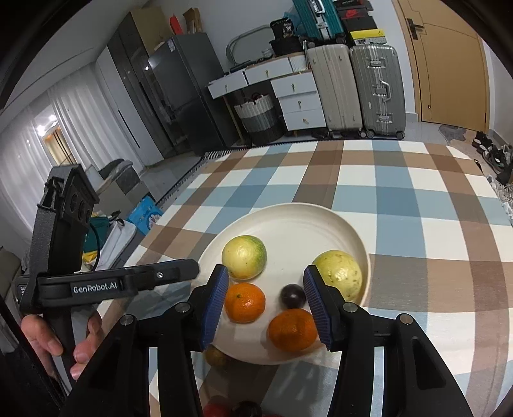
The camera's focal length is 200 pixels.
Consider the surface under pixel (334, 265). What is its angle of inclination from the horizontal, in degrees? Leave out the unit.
6
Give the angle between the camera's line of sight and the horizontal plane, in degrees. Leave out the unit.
35
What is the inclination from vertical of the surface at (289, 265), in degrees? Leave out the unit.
88
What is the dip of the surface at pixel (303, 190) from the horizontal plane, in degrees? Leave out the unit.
0
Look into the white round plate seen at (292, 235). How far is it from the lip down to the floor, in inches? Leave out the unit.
0.9
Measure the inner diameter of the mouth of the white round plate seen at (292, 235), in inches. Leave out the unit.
7.3
